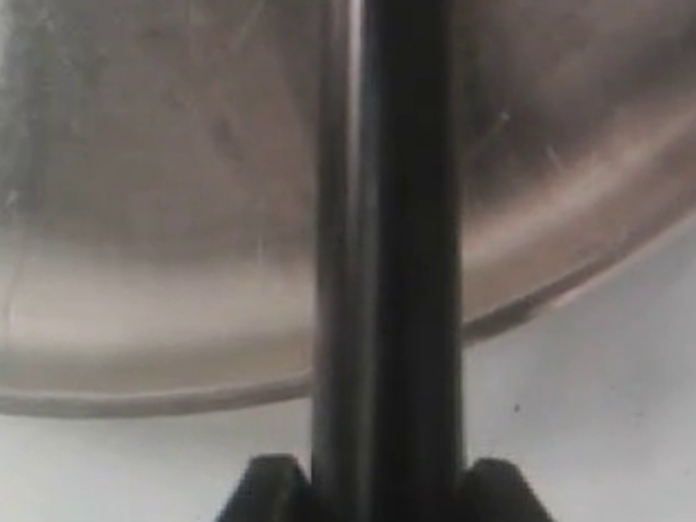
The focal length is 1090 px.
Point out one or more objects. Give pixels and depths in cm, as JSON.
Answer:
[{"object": "plate", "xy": [112, 161], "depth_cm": 15.6}]

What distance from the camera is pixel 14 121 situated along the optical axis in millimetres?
157

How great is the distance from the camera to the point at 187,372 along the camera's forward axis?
0.510 ft

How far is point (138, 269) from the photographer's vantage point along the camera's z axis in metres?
0.156

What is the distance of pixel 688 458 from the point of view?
0.151 m

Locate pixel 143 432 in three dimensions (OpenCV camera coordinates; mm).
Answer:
(-30, 25, 161)

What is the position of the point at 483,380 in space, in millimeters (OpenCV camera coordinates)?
(19, 17, 154)

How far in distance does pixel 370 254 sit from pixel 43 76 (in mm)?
65

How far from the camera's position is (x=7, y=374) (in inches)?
6.23

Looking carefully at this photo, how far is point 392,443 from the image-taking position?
111 mm

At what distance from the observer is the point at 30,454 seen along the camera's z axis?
16.4cm

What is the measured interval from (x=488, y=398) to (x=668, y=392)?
2.5 cm

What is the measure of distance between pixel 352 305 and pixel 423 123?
0.070 feet

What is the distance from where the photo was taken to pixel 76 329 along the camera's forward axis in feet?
0.517

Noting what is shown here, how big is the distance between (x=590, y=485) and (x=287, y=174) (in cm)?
6.1
